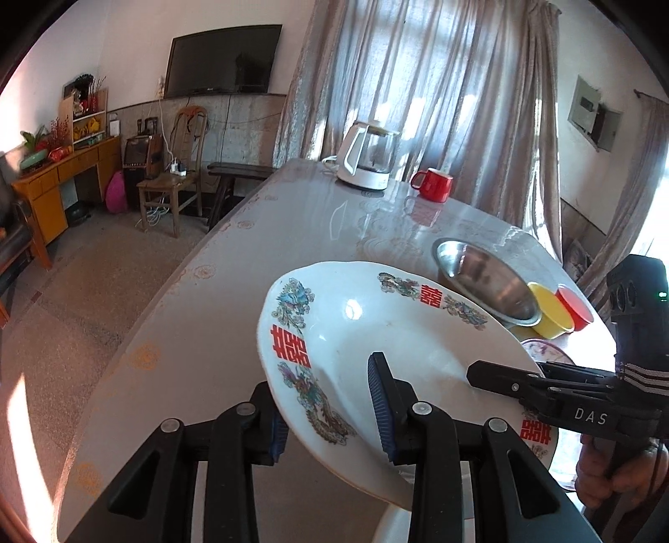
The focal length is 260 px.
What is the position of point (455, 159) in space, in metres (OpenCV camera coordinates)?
(0.887, -0.953, 1.519)

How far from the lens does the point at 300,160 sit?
72.3 cm

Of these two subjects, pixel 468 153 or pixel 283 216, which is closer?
pixel 283 216

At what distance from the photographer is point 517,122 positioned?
112.6cm

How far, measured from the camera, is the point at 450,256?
1.021 feet

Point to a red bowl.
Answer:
(575,303)

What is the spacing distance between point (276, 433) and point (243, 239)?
294mm

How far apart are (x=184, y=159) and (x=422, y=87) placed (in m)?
1.885

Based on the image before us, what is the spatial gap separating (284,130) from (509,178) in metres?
1.649

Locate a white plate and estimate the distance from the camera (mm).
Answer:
(376, 326), 177 mm

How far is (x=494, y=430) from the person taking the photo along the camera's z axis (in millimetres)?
61

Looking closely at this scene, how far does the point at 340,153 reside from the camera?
508 millimetres

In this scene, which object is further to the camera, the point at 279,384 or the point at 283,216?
the point at 283,216

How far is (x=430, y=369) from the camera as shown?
0.164 metres

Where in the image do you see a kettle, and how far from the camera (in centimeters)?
(368,159), 55.2 centimeters

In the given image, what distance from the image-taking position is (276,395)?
0.080 m

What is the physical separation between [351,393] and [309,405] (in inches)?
1.82

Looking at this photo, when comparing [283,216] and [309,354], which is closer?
[309,354]

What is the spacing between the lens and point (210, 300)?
232 mm

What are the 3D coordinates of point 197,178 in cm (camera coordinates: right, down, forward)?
(-107.6, -89.8, 170.3)
